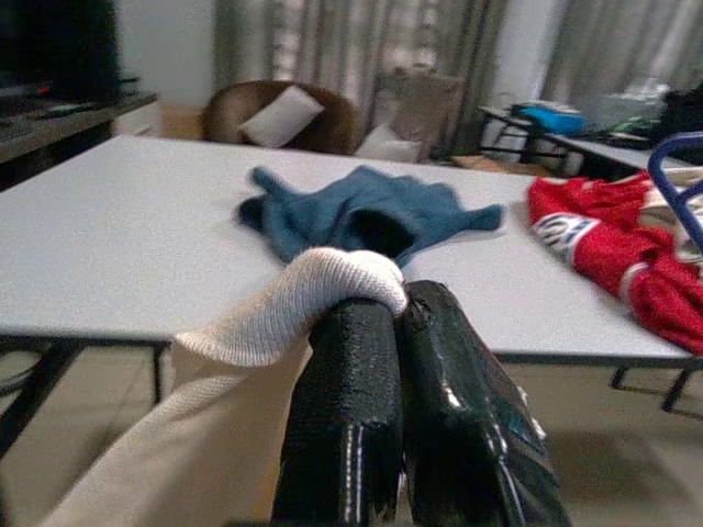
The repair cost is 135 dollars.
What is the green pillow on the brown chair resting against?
The pillow on the brown chair isn't green; it is whitish and leans against the chair's back.
What's the straight distance from the point at 125,294 over to the cloth near 297,307? [millimetres]
371 mm.
Of the two, the point at 125,294 and the cloth near 297,307, which is closest to the camera?
The cloth near 297,307.
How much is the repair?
The repair costs 135 dollars.
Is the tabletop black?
No, the tabletop is white.
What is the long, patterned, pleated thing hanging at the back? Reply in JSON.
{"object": "curtain"}
